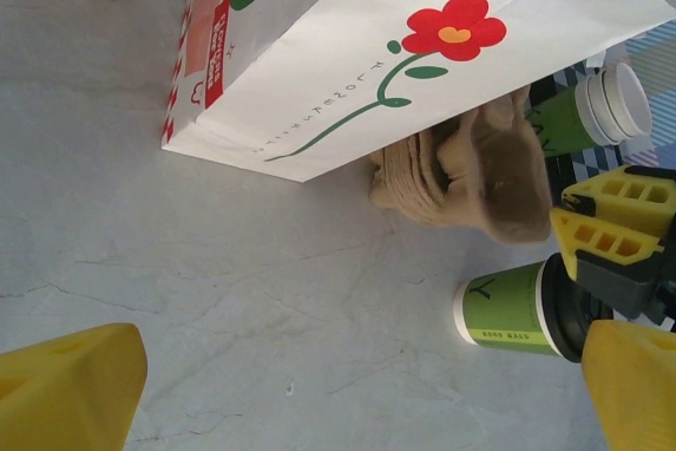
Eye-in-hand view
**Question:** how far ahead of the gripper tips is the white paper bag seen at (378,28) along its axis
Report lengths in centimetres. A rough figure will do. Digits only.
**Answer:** 13

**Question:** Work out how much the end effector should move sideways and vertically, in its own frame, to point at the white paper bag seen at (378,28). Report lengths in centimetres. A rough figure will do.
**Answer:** right: 1 and up: 4

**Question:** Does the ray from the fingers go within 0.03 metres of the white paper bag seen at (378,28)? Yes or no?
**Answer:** no

